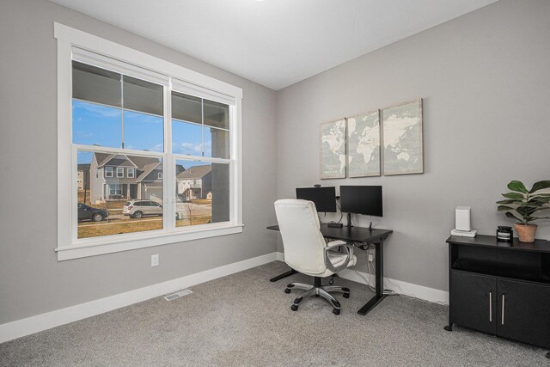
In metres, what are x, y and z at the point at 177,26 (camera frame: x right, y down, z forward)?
(-1.01, -1.64, 2.74)

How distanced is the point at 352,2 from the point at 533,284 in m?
2.70

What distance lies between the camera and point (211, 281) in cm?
344

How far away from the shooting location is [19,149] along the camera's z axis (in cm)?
220

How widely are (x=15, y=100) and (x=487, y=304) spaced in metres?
4.16

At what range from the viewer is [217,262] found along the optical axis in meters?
3.60

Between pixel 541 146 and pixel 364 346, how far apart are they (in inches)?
86.8

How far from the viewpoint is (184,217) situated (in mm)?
3393

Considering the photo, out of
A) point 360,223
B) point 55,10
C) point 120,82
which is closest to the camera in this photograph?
point 55,10

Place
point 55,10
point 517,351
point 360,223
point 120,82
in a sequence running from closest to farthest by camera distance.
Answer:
point 517,351 → point 55,10 → point 120,82 → point 360,223

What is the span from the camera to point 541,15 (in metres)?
2.22

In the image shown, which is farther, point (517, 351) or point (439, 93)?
point (439, 93)

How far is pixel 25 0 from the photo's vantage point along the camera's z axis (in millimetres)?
2232

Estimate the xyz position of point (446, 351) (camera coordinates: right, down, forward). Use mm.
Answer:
(1263, 1234, 1941)

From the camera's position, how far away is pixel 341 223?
358 centimetres

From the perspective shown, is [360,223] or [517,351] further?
[360,223]

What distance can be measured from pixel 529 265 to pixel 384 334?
4.54 ft

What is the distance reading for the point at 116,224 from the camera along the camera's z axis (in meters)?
2.84

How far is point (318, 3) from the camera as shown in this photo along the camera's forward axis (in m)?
2.43

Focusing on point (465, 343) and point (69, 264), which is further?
point (69, 264)

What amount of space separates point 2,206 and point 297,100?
359cm

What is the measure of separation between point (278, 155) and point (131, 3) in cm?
273

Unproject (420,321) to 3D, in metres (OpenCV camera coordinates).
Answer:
(1.30, 1.24, 2.36)
